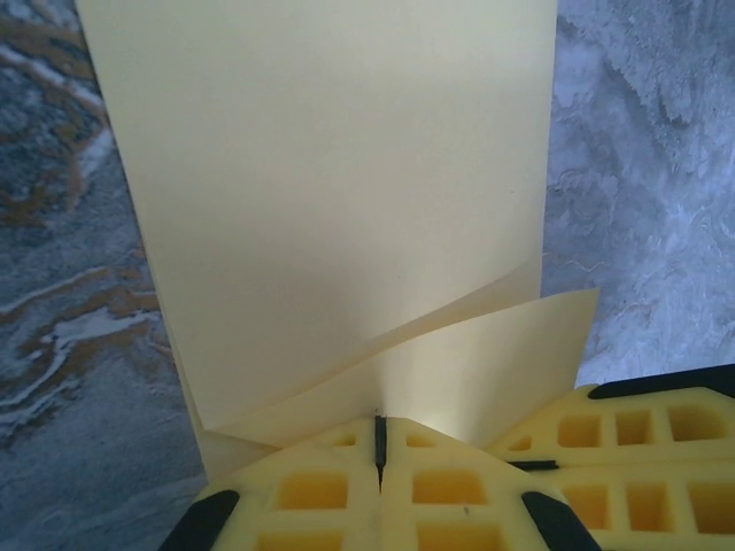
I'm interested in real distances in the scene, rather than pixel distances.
**Distance, the spot at column 633, row 113 to the spot at column 435, row 136? Tell me briefly.**
That's roughly 0.091 m.

**Taking depth into account, what's the distance between the spot at column 469, row 470 and the spot at column 587, row 203? Tell me briefly.**
About 0.097 m apart.

**Taking 0.04 m as the threshold, is the spot at column 435, row 136 beyond it from the camera? Answer yes or no.**
Yes

**Can you tell how far the spot at column 37, row 248 is from the camera? Tell me briefly.**
0.051 m.

**Looking at this photo, what's the depth of the spot at column 469, row 470? Tell me briefly.**
Roughly 0.070 m.

